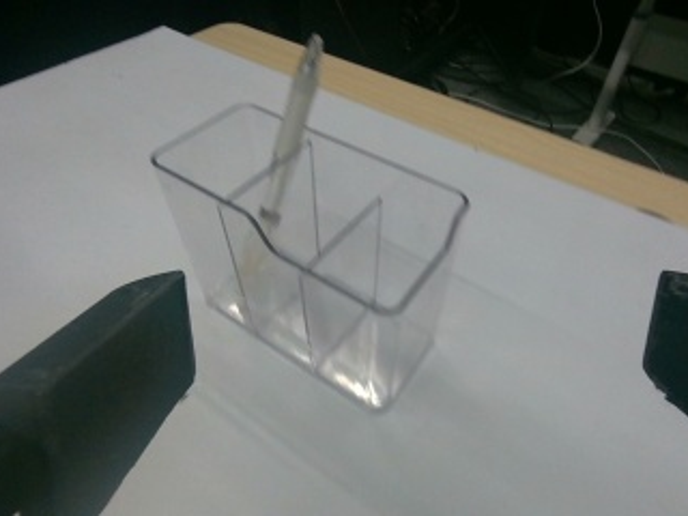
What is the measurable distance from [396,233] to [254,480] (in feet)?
0.429

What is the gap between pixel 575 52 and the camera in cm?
173.0

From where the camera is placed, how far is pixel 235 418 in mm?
234

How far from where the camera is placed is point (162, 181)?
0.687ft

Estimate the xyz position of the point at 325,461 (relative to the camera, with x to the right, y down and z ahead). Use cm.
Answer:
(-0.8, 9.4, 21.8)

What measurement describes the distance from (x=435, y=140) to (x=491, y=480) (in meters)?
0.274

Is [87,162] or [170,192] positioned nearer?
[170,192]

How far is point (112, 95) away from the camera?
0.446 m

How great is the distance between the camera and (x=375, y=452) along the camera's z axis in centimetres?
22.0

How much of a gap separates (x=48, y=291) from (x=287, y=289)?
17.6 centimetres

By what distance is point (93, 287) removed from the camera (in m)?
0.291

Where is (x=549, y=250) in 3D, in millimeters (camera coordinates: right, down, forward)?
(138, -5, 306)

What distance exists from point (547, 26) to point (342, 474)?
1.984m

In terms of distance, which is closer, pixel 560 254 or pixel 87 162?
pixel 560 254

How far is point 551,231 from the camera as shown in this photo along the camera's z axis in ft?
1.040

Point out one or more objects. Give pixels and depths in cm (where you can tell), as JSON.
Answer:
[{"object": "pen", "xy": [289, 130], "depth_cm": 22.4}, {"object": "holder", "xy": [317, 267]}]

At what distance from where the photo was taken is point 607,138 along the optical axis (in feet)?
4.962

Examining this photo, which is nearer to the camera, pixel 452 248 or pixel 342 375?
pixel 452 248
